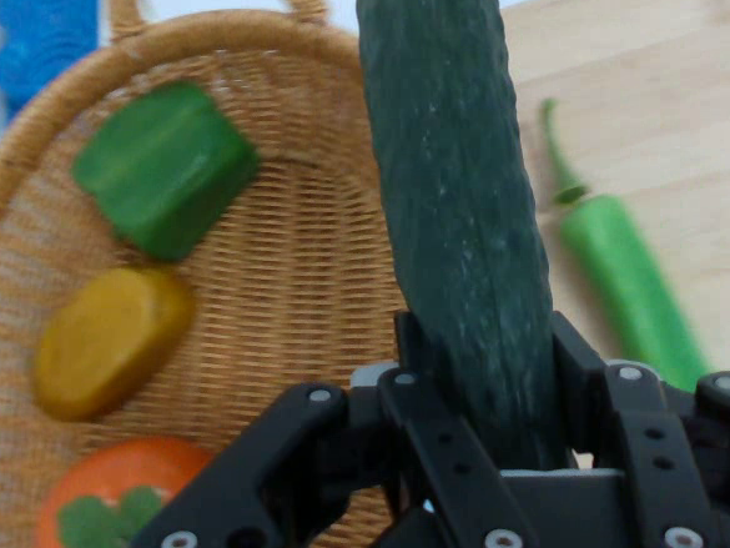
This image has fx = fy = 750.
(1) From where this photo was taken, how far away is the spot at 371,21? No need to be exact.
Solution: about 0.18 m
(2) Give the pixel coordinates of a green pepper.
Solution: 161,182
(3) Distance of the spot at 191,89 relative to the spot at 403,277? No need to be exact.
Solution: about 0.23 m
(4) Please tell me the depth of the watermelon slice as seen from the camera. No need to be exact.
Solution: watermelon slice not found
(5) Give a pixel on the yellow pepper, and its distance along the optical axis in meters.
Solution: 109,338, 0.35 m
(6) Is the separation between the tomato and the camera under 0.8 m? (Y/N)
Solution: Y
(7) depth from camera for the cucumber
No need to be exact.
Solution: about 0.16 m
